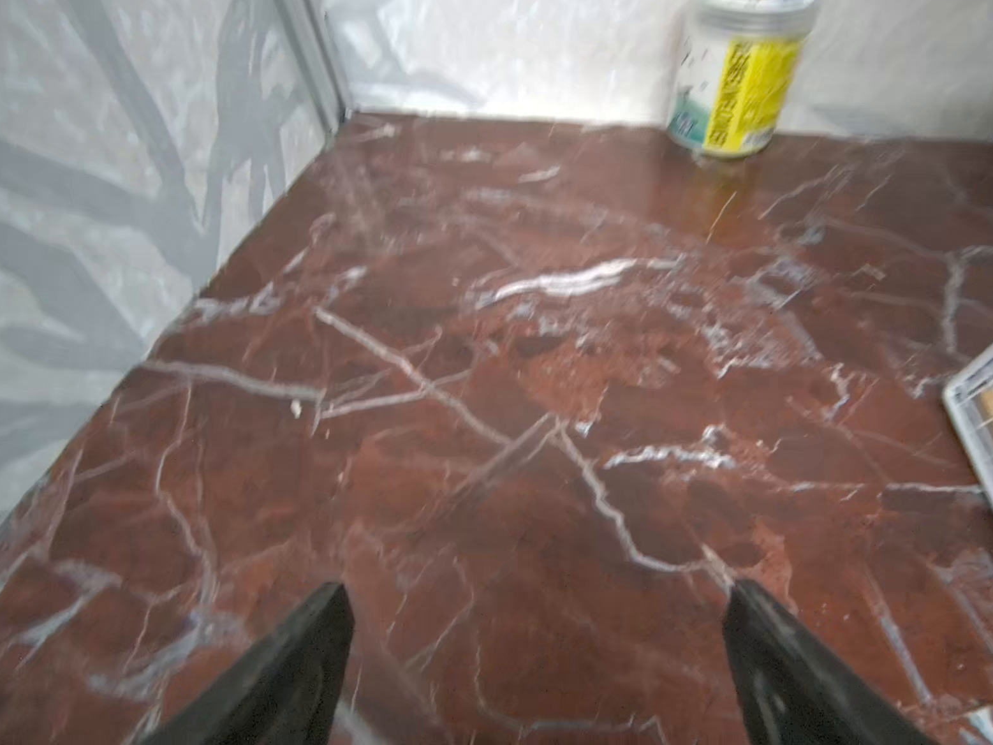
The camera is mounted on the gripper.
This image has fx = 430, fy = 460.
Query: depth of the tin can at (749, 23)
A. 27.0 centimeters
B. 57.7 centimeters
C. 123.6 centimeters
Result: A
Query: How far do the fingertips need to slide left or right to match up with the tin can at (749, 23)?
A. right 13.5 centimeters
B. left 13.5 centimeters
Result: A
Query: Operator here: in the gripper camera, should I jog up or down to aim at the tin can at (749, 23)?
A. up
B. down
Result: A
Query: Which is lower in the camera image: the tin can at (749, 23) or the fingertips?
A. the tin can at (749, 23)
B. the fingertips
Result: B
